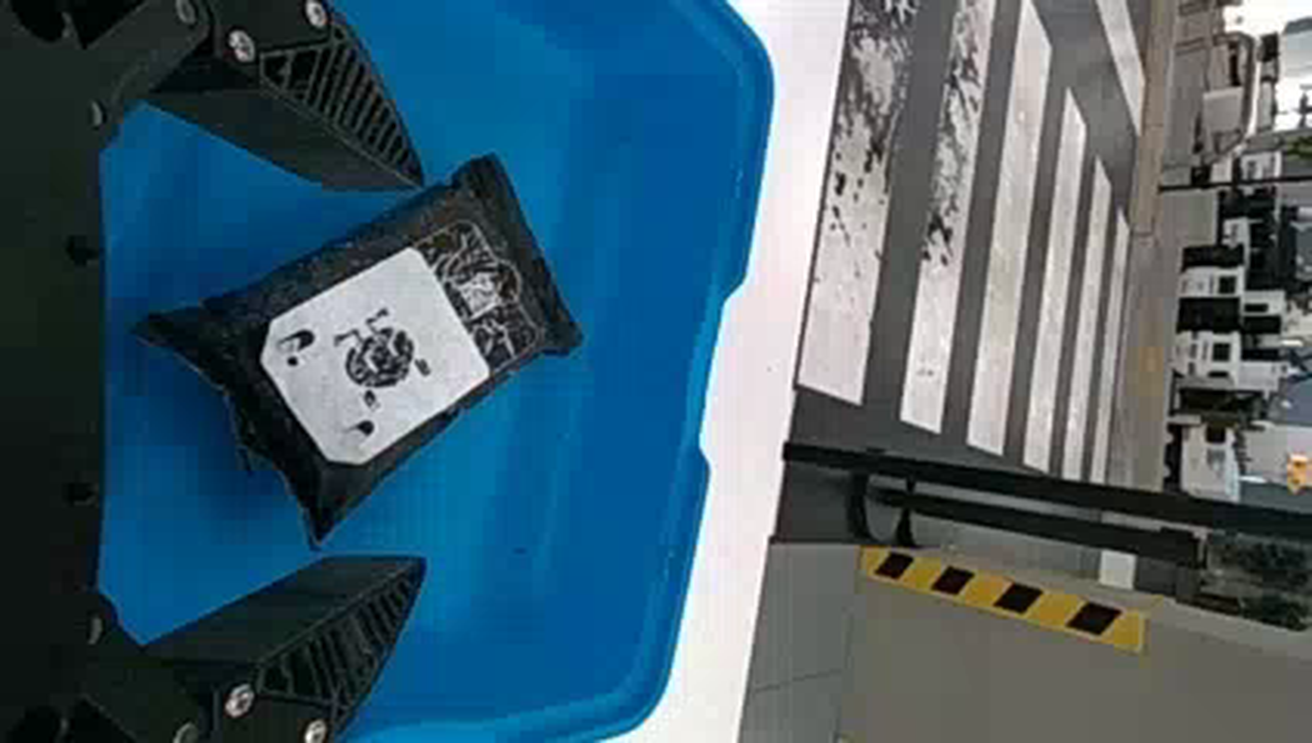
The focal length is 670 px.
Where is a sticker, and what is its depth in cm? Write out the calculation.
Location: (369, 360)
Opposite edges: (290, 410), (453, 308)
Span in pixels = √((453 − 290)² + (410 − 308)²) = 192 px
True span ≈ 6.6 cm
Distance = focal length × true span ÷ span in pixels = 670 × 6.6 ÷ 192 = 23.0 cm
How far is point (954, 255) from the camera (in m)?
2.746
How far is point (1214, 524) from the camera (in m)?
1.113
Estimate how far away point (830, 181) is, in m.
1.986
